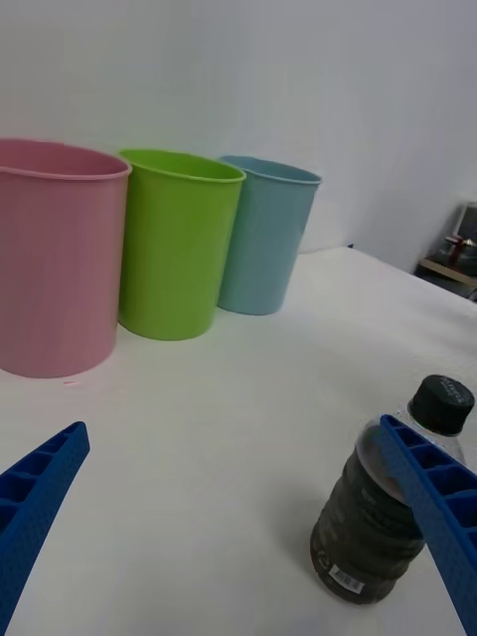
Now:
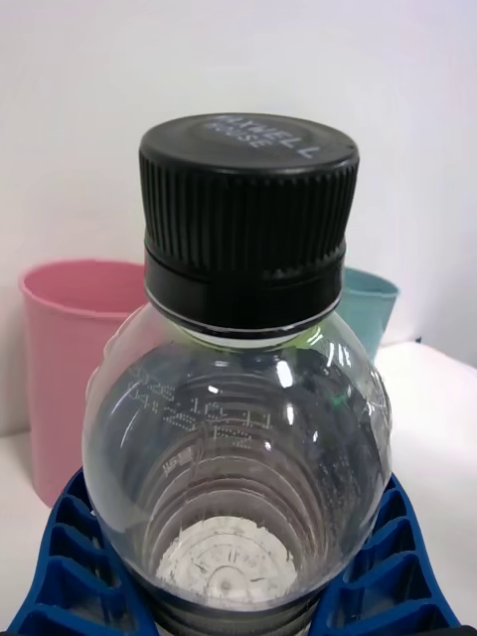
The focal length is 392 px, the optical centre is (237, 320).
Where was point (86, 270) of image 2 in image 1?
[15, 147]
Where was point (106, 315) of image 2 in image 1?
[37, 173]
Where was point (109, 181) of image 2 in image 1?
[28, 51]
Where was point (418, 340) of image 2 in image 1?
[350, 246]
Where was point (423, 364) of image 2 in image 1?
[352, 265]
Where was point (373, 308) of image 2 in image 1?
[296, 194]
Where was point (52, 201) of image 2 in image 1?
out of view
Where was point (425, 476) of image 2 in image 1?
[340, 344]
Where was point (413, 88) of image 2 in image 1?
out of view
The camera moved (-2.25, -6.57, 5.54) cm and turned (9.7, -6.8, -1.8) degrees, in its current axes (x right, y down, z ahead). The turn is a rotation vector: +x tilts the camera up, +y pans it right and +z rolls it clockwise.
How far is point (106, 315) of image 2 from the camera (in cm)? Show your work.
Same point in image 1: (37, 173)
Lens distortion: small
Without the rotation = (37, 173) rotated by (-9.7, 6.8, 1.8) degrees = (103, 245)
Parallax in y = 245 − 315 = -70 px
Pixels from centre = 245 − 320 = -75 px
Depth = (focal length × move down − pixels from centre × move ahead) ÷ parallax = (392 × (-6.57) − (-75) × 5.54) ÷ (-70) = (-2575.44 − (-415.5)) ÷ (-70) = -2159.94 ÷ (-70) = 30.9 cm
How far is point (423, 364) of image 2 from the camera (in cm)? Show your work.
Same point in image 1: (352, 265)
Lens distortion: small
Without the rotation = (352, 265) rotated by (-9.7, 6.8, 1.8) degrees = (404, 335)
Parallax in y = 335 − 364 = -29 px
Pixels from centre = 335 − 320 = 15 px
Depth = (focal length × move down − pixels from centre × move ahead) ÷ parallax = (392 × (-6.57) − 15 × 5.54) ÷ (-29) = (-2575.44 − 83.1) ÷ (-29) = -2658.54 ÷ (-29) = 91.7 cm
